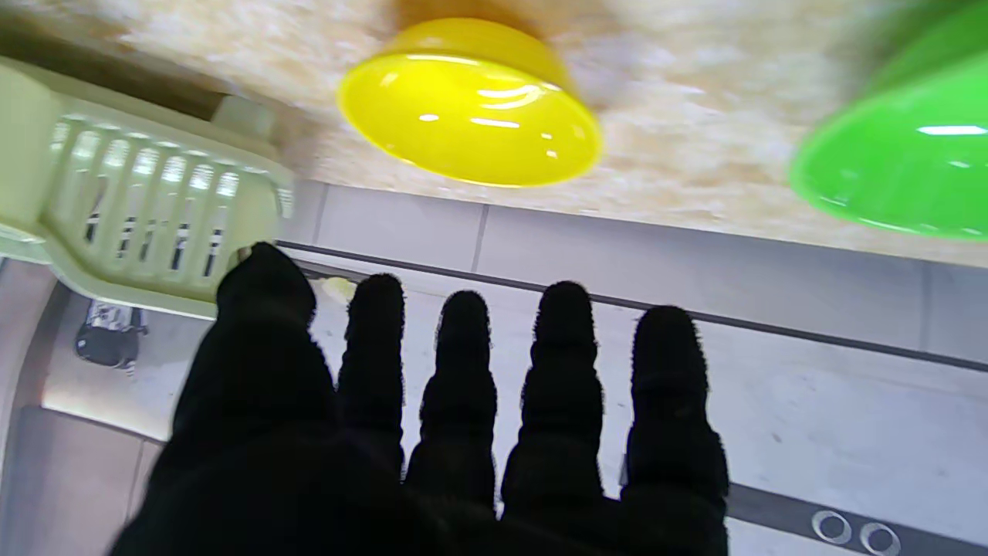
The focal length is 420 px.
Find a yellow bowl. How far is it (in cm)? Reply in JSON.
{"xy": [461, 101], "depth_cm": 25.7}
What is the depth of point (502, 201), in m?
0.490
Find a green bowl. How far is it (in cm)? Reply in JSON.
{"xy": [890, 167], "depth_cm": 18.5}
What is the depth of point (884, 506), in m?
0.417
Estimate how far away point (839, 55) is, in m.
0.182
